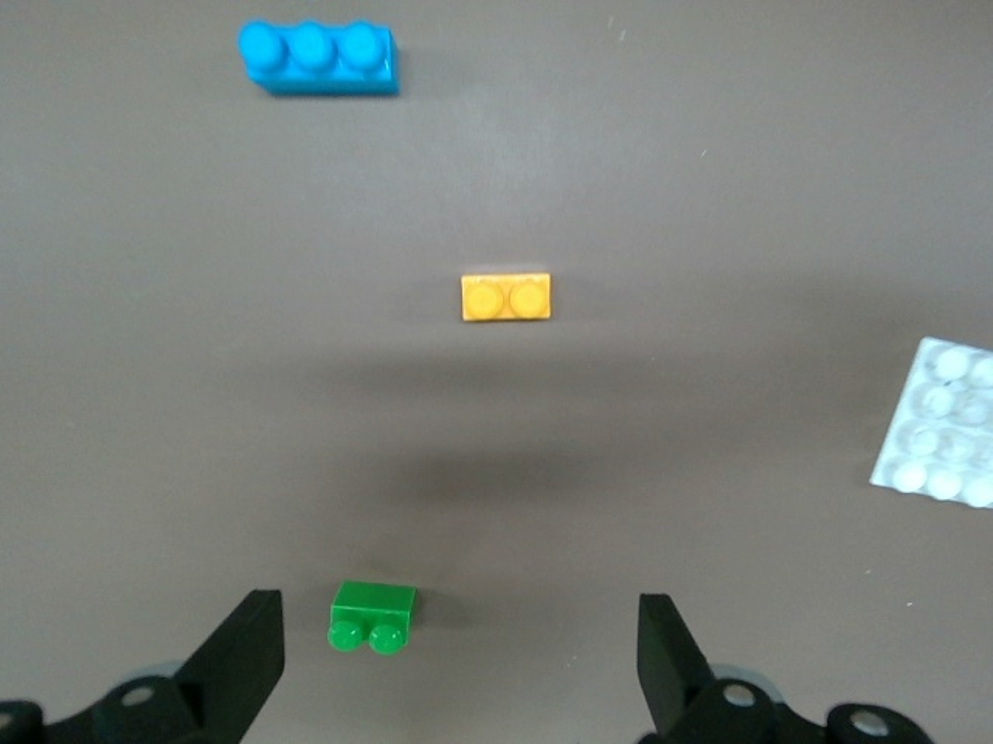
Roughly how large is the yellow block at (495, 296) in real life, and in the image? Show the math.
Physical span ≈ 6.2 cm
Edge pixels: (461, 298), (549, 295)
Apparent span = sqrt((549 - 461)^2 + (298 - 295)^2) = 88 px
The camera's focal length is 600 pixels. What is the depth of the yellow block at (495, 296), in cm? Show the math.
Depth = focal length * physical span / apparent span = 600 * 6.2 / 88 = 42.3 cm
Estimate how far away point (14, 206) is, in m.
0.44
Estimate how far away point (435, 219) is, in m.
0.45
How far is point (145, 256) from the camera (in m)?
0.45
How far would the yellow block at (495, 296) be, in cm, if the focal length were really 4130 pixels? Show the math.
Depth = focal length * physical span / apparent span = 4130 * 6.2 / 88 = 291.0 cm
